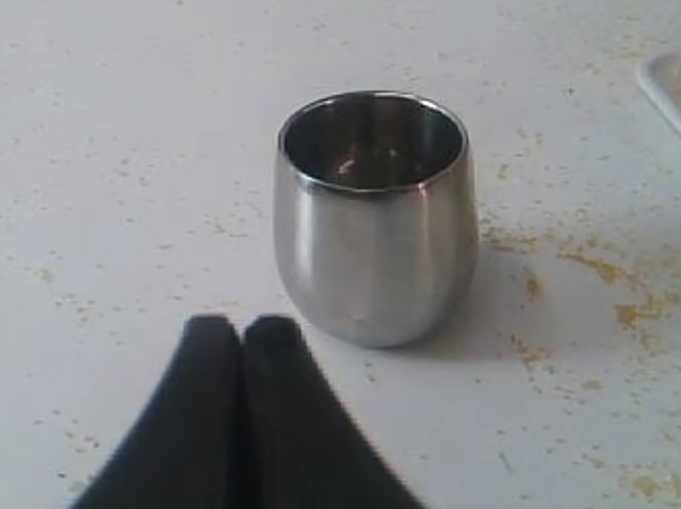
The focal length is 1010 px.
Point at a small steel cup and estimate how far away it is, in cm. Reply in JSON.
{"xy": [374, 209], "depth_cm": 33.2}
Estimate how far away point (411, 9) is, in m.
0.62
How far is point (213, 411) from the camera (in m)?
0.09
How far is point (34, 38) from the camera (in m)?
0.63
